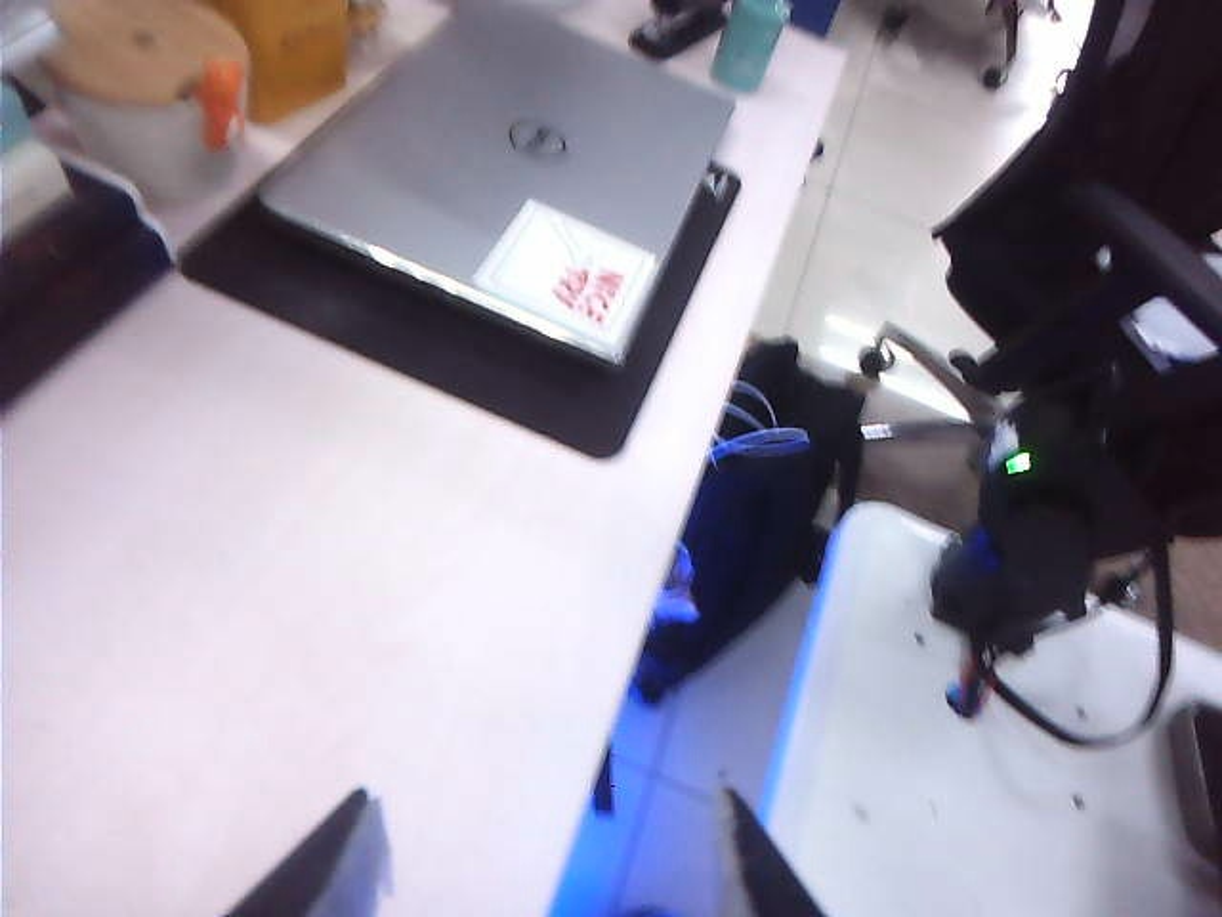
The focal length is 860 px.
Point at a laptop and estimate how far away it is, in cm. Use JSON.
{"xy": [520, 170], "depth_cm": 58.3}
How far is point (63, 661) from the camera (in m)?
0.35
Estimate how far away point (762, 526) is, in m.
1.04
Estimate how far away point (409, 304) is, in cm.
50.8
